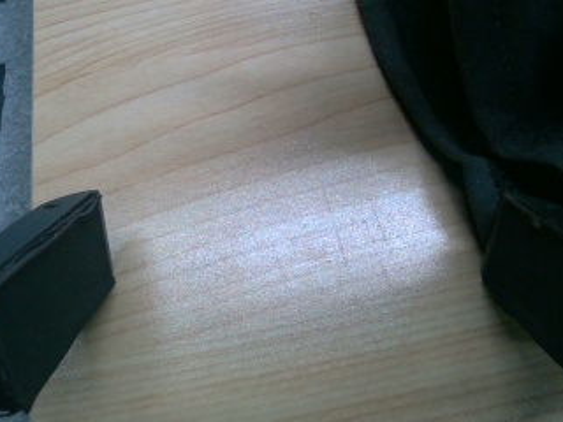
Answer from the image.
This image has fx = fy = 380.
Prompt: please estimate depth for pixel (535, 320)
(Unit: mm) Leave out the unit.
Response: 74

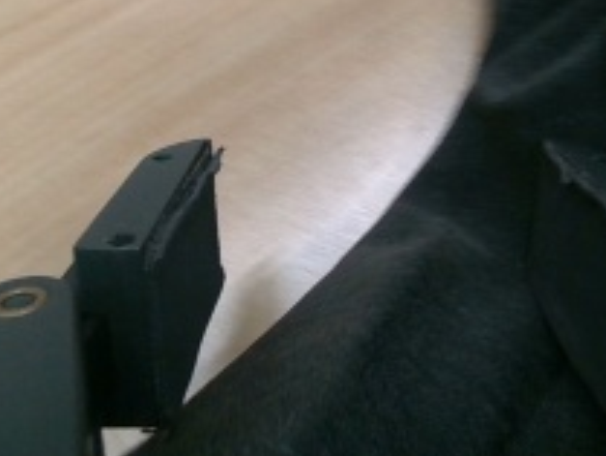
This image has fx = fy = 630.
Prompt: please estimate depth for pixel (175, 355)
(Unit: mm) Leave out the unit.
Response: 78

